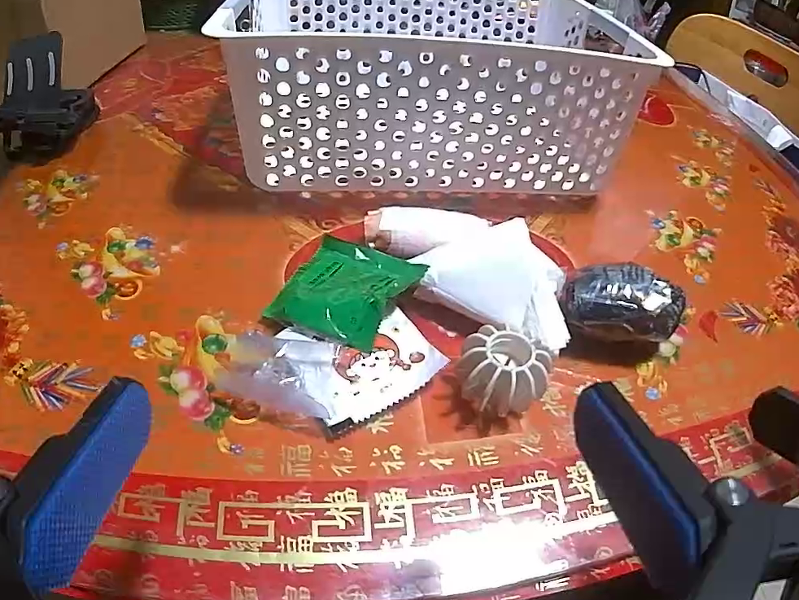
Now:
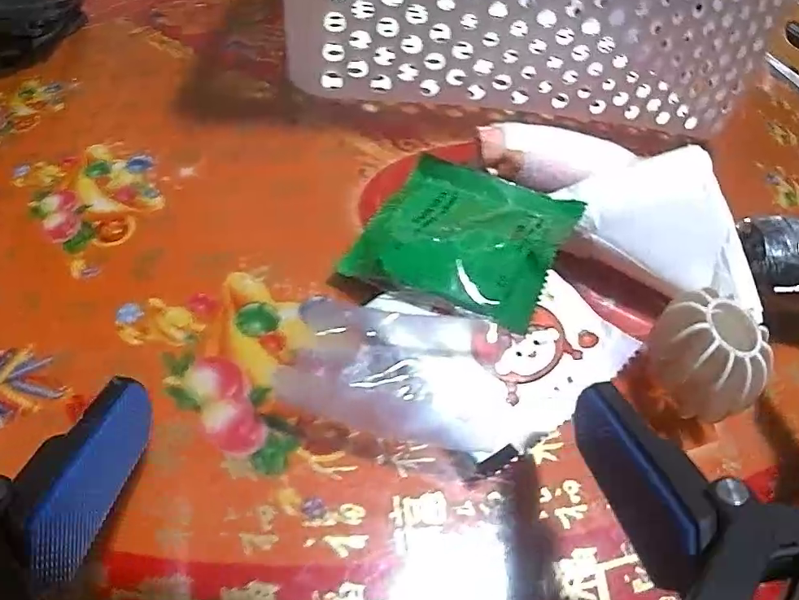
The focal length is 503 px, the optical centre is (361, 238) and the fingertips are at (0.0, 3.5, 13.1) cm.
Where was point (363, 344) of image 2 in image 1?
[270, 358]
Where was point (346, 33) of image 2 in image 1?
[277, 148]
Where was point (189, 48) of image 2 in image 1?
[180, 145]
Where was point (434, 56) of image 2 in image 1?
[341, 160]
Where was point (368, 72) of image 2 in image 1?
[297, 173]
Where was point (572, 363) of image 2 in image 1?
[401, 372]
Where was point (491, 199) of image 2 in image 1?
[367, 265]
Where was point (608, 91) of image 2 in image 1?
[483, 171]
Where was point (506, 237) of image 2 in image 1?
[362, 292]
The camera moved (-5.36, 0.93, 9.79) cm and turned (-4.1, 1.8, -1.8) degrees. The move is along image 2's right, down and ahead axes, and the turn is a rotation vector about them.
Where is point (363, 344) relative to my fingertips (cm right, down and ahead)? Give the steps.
Match in image 1: (270, 358)
Lens distortion: small
Corrected for the turn = (270, 358) rotated by (4.1, -1.8, 1.8) degrees = (252, 318)
Disparity in x = 252 − 363 = -111 px
Pixels from centre = 252 − 361 = -109 px
Depth = (focal length × move right − pixels from centre × move ahead) / disparity = (503 × (-5.36) − (-109) × 9.79) / (-111) = (-2696.08 − (-1067.11)) / (-111) = -1628.97 / (-111) = 14.7 cm
Right of the camera = (x − centre x) × depth / focal length = (363 − 361) × 14.7 / 503 = 0.1 cm
Down from the camera = (y − centre y) × depth / focal length = (344 − 238) × 14.7 / 503 = 3.1 cm
From the fingertips = (right, down, depth) − fingertips = (0.1, 3.1, 14.7) − (0.0, 3.5, 13.1) = (0.1, -0.4, 1.6) cm
Between the fingers? no
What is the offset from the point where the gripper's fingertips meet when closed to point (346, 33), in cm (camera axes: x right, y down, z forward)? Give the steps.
Match in image 1: (277, 148)
Lens distortion: small
Corrected for the turn = (277, 148) rotated by (4.1, -1.8, 1.8) degrees = (263, 107)
Disparity in x = 263 − 346 = -83 px
Pixels from centre = 263 − 361 = -98 px
Depth = (focal length × move right − pixels from centre × move ahead) / disparity = (503 × (-5.36) − (-98) × 9.79) / (-83) = (-2696.08 − (-959.42)) / (-83) = -1736.66 / (-83) = 20.9 cm
Right of the camera ≈ -0.7 cm
Down from the camera ≈ -9.1 cm
From the fingertips = (right, down, depth) − fingertips = (-0.7, -9.1, 20.9) − (0.0, 3.5, 13.1) = (-0.7, -12.6, 7.8) cm
Between the fingers? no
